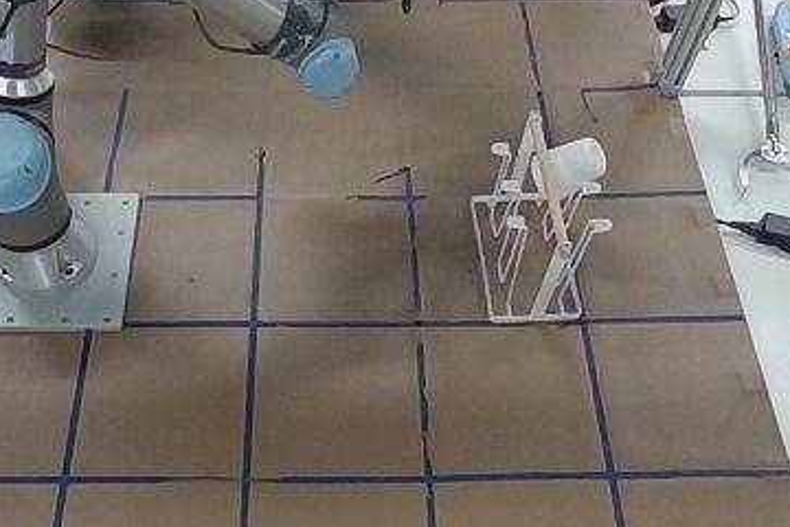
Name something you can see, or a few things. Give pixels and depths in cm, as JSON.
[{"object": "metal reacher grabber tool", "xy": [773, 150], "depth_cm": 141.7}]
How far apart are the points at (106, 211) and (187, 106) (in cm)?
26.4
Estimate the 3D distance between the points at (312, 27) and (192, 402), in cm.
50.8
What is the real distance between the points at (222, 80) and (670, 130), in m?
0.77
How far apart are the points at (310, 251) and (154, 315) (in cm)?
25.5
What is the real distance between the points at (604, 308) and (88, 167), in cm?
84.5
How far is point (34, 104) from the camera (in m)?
1.09
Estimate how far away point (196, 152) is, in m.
1.35
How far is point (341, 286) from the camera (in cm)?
121.7
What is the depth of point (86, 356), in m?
1.16
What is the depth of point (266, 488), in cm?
105.6
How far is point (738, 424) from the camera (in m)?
1.09
